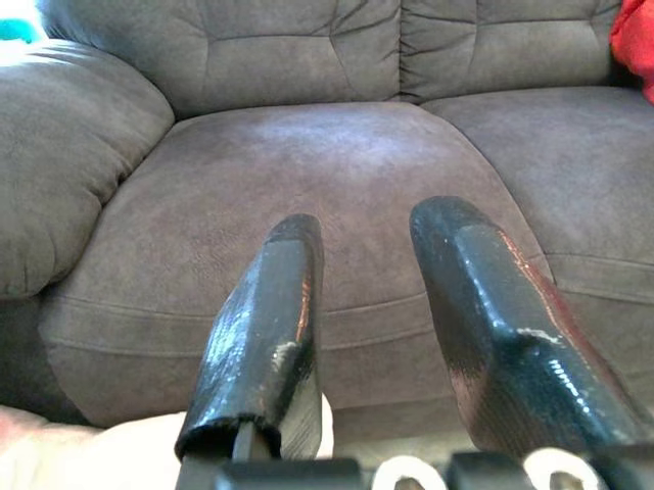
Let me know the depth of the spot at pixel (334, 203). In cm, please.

42.1

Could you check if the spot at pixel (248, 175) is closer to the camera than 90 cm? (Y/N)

Y

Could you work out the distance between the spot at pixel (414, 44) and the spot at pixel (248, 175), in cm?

50.0

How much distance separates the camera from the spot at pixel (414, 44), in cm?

77.3

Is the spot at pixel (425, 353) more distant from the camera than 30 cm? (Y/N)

Y

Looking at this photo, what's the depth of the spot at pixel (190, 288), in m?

0.369

